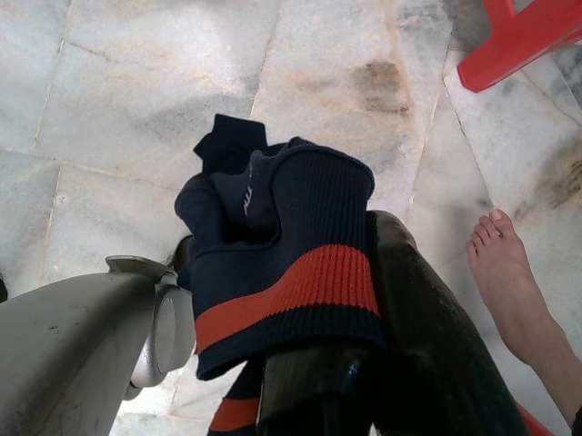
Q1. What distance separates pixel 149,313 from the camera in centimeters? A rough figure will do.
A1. 27

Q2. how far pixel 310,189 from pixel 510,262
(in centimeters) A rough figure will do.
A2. 63

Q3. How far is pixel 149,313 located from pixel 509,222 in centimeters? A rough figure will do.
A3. 59

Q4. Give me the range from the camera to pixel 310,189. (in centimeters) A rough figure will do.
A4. 8

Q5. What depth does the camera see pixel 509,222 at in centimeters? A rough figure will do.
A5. 61

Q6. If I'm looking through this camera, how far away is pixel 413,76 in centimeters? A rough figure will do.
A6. 67

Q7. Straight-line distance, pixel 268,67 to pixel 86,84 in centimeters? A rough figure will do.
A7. 29

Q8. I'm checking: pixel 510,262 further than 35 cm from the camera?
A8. Yep

